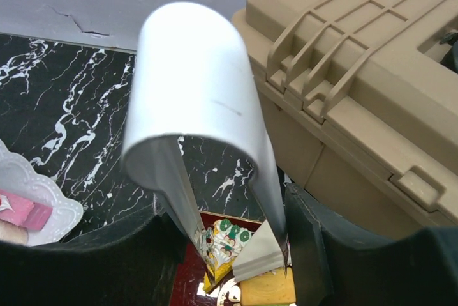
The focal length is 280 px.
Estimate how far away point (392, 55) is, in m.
0.175
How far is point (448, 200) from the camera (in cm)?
16.2
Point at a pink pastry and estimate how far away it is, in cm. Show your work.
Location: (16, 210)
Endpoints: (9, 221), (18, 196)
Apparent size = sqrt((18 - 9)^2 + (221 - 196)^2) = 27 px
Real size ≈ 2.7 cm
Distance from the camera = focal length * real size / apparent size = 280 * 2.7 / 27 = 28.0 cm
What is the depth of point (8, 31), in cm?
49.8
